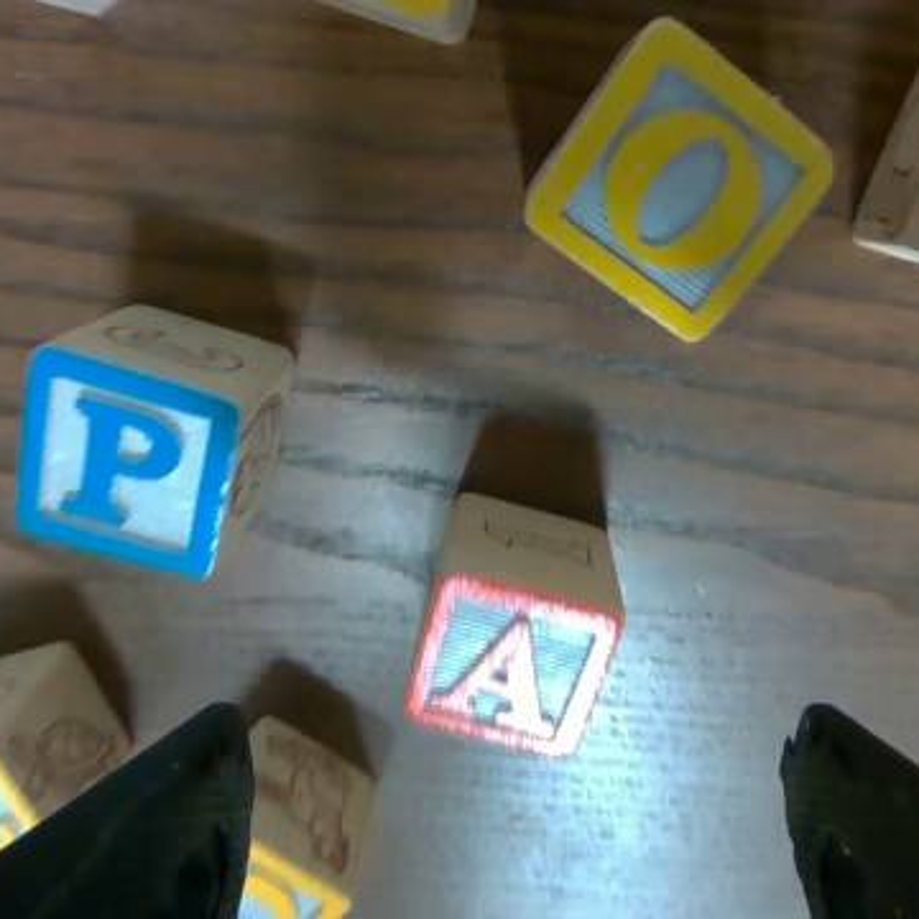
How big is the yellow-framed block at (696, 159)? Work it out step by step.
Actual size ≈ 3.0 cm
Edges: (605, 282), (755, 81)
Size in the image = √((755 - 605)² + (282 - 81)²) = 251 px
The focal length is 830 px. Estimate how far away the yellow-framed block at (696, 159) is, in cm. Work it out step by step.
Distance from the camera = focal length × actual size / size in the image = 830 × 3.0 / 251 = 9.9 cm
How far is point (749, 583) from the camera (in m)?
0.159
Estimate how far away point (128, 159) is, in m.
0.133
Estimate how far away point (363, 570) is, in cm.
16.0
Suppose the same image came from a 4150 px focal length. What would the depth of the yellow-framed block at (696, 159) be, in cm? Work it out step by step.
Distance from the camera = focal length × actual size / size in the image = 4150 × 3.0 / 251 = 49.6 cm
